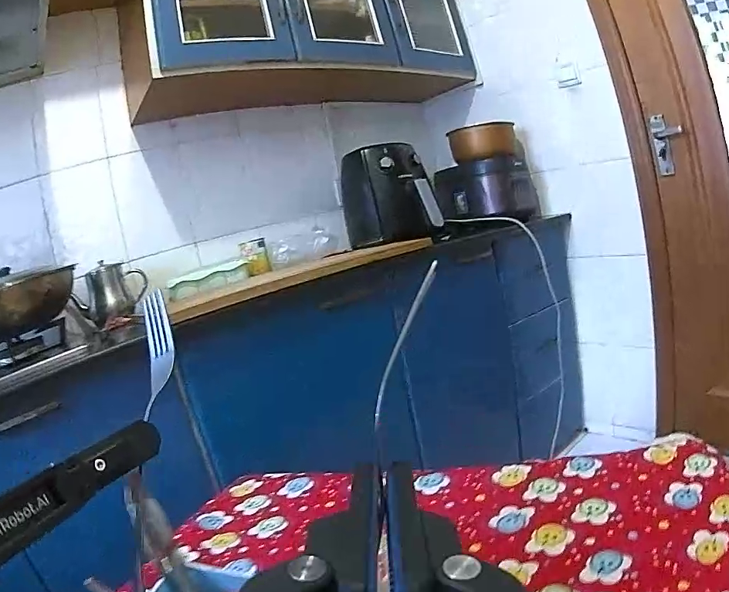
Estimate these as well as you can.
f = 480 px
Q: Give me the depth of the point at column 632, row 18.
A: 106.3 cm
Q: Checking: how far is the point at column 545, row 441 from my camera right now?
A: 140.7 cm
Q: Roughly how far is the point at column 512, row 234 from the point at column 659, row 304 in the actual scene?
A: 51.8 cm
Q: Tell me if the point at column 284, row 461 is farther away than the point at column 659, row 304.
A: No
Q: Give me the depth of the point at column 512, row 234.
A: 128.2 cm
